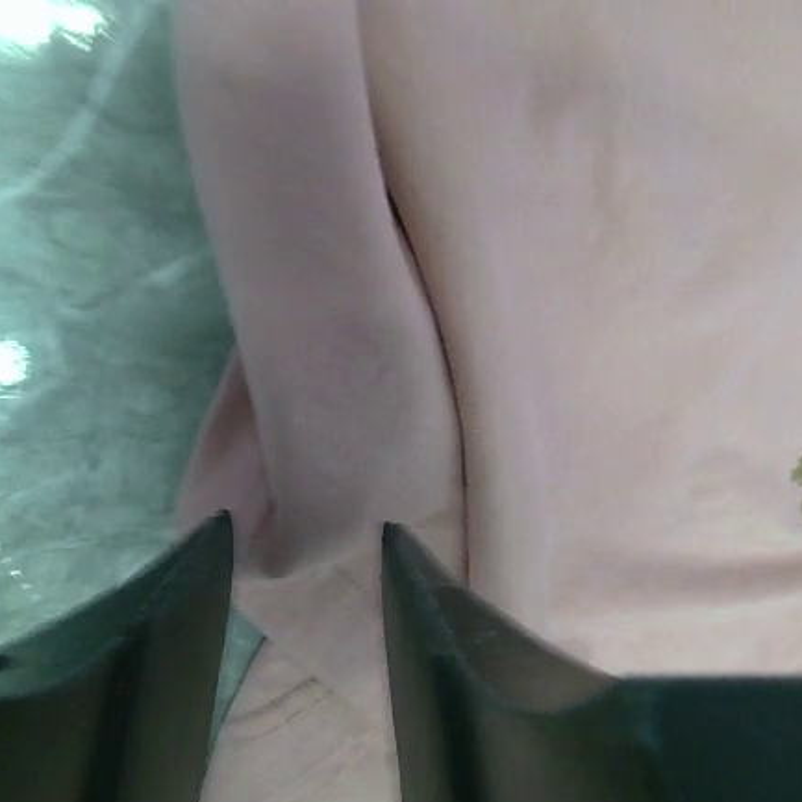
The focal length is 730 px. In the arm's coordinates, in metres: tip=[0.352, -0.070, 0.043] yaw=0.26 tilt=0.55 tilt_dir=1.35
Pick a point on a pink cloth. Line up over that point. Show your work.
Pink cloth: at (623, 365)
Where the gripper would land: (297, 518)
Gap right in the picture ≈ 0.093 m
Gap up in the picture ≈ 0.021 m
Picture right, in the arm's axes = (cos(yaw), sin(yaw)) = (cos(0.26), sin(0.26)) = (0.966, 0.257)
Picture up, in the arm's axes = (-sin(yaw), cos(yaw)) = (-0.257, 0.966)
Move = gap right × picture right + gap up × picture up = 0.093 × (0.966, 0.257) + 0.021 × (-0.257, 0.966) = (0.084, 0.044) m
Target = tip + move = (0.352, -0.070) + (0.084, 0.044) = (0.436, -0.026) m
Distance to move = √(0.084² + 0.044²) = 0.095 m
Lined up already (within 0.02 m)? 0.095 ≥ 0.02, so no
